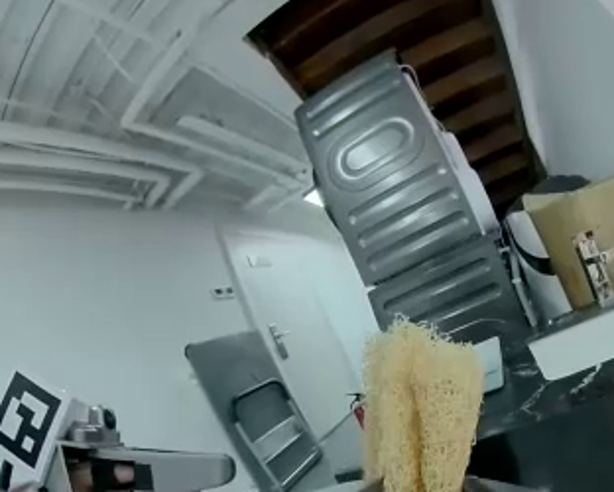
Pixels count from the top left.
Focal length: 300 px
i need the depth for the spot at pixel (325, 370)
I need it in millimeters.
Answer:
2892 mm
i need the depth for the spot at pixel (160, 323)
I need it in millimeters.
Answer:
2032 mm
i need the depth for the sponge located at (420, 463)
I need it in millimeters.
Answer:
77 mm
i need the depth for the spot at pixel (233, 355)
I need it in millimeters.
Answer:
2070 mm
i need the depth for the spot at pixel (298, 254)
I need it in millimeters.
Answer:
3689 mm
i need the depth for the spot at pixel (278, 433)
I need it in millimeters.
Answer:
1852 mm
